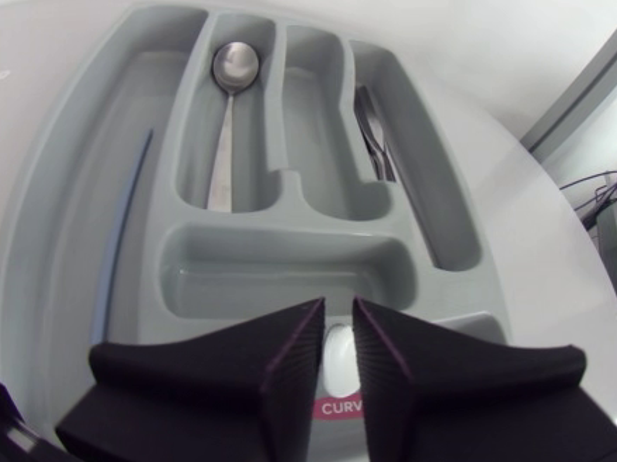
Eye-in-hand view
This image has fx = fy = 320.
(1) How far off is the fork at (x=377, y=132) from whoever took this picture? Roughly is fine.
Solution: about 29 centimetres
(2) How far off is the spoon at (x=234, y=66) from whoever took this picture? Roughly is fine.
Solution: about 26 centimetres
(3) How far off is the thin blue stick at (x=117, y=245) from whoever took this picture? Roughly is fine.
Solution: about 16 centimetres
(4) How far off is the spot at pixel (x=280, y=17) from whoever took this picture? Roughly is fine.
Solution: about 26 centimetres
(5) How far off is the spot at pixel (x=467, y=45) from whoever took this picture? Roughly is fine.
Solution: about 50 centimetres
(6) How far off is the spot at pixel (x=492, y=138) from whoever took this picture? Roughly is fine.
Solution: about 40 centimetres
